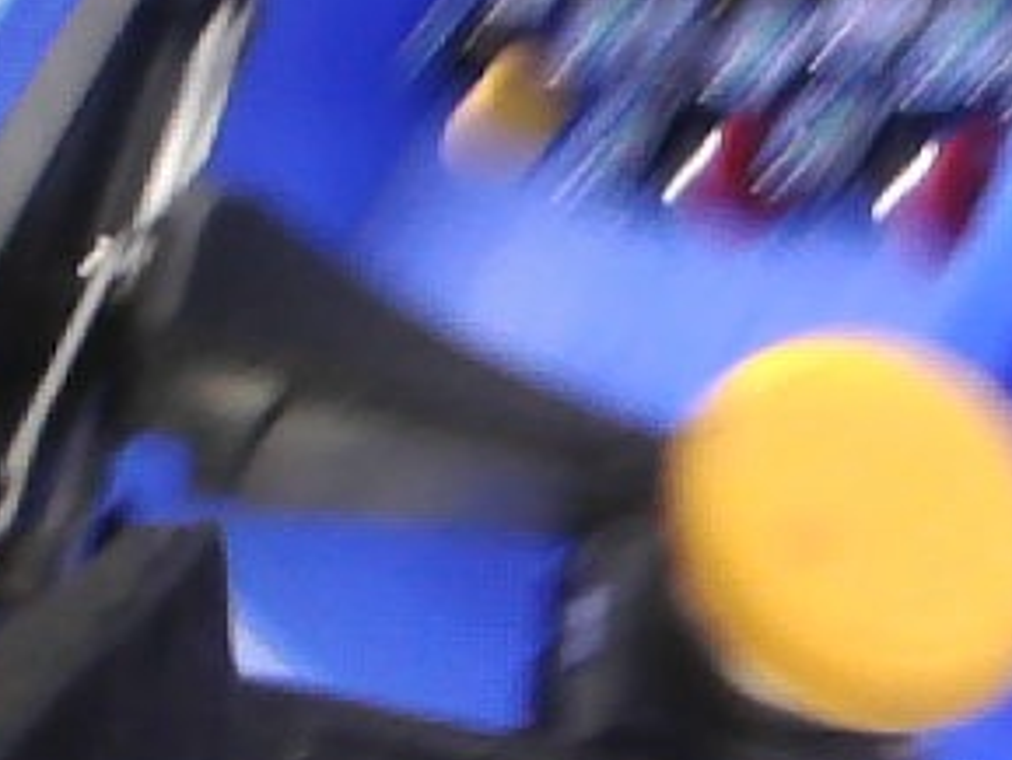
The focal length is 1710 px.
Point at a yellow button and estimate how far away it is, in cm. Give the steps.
Pixel: (866, 509)
Endpoints: (868, 337), (868, 730)
Size in pixels = 730 - 337 = 393 px
Physical size: about 3.9 cm
Distance = focal length * physical size / size in pixels = 1710 * 3.9 / 393 = 17.0 cm
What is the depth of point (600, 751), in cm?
18.4
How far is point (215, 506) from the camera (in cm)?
18.9
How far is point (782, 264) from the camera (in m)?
0.489
